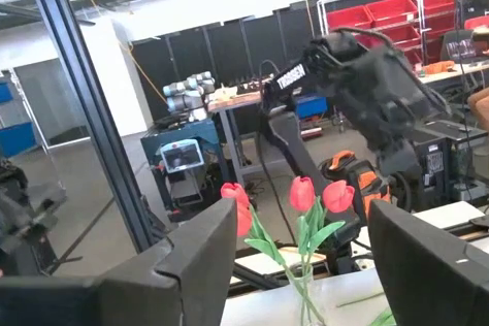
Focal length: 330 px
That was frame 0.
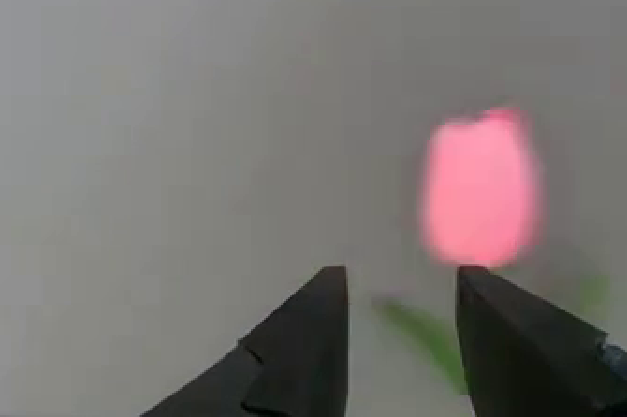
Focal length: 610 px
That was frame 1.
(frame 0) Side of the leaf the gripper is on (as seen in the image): left
